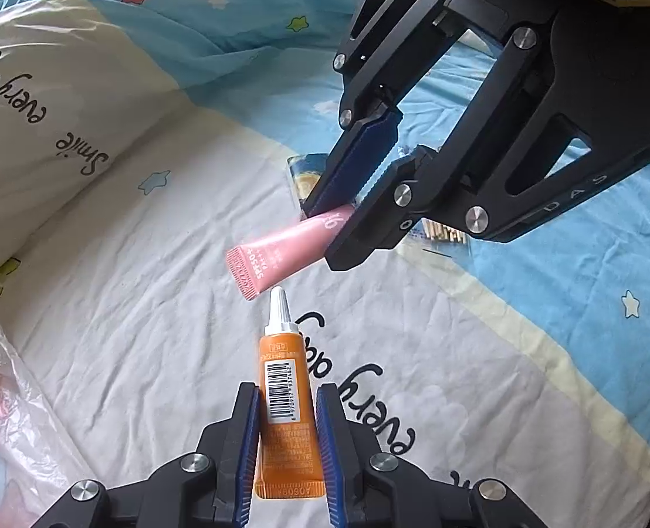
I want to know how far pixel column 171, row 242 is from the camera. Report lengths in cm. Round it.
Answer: Around 28 centimetres.
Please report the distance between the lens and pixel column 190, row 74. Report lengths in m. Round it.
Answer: I'd say 0.35 metres.
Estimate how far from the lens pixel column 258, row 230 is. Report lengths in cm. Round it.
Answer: Its depth is about 29 centimetres.
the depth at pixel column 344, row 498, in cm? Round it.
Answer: Looks like 7 centimetres.
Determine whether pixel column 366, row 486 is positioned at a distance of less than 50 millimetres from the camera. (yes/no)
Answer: No
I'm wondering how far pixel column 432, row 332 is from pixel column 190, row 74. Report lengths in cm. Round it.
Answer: Best guess: 36 centimetres.
